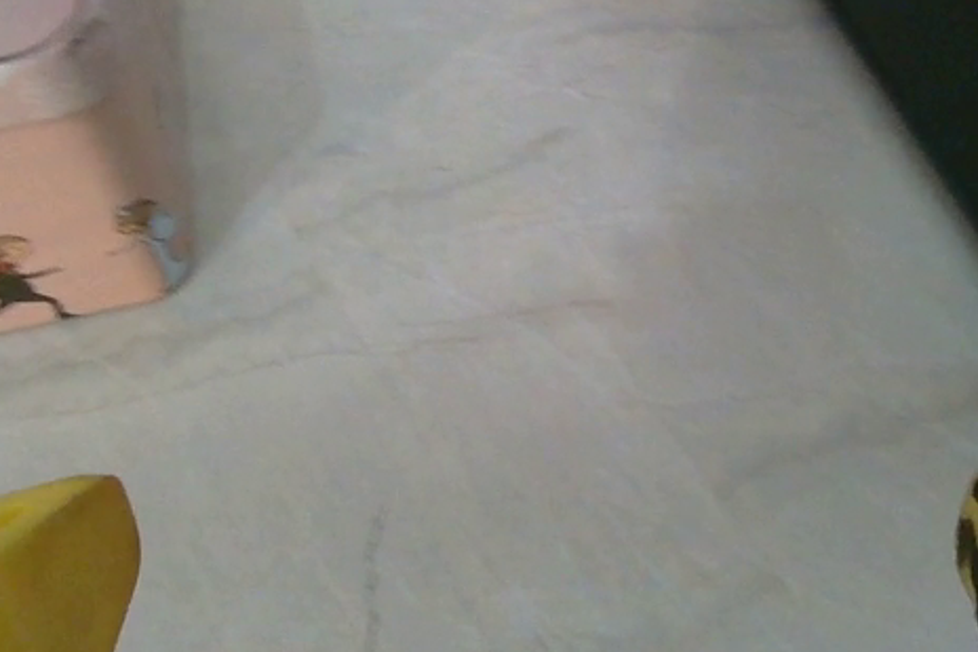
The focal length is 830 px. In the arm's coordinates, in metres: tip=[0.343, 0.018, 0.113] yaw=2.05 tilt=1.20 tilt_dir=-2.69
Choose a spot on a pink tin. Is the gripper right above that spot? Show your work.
Pink tin: pixel (26, 91)
Spot straight below the gripper: below the picture
Offset right in the picture ≈ -0.102 m
Offset up in the picture ≈ 0.091 m
Picture right, in the arm's axes = (cos(yaw), sin(yaw)) = (cos(2.05), sin(2.05)) = (-0.461, 0.887)
Picture up, in the arm's axes = (-sin(yaw), cos(yaw)) = (-0.887, -0.461)
Move = offset right * picture right + offset up * picture up = -0.102 * (-0.461, 0.887) + 0.091 * (-0.887, -0.461) = (-0.034, -0.132) m
Goal = tip + move = (0.343, 0.018) + (-0.034, -0.132) = (0.309, -0.114) m
Distance to move = sqrt((-0.034)^2 + (-0.132)^2) = 0.136 m
Lined up (within 0.02 m)? 0.136 >= 0.02, so no
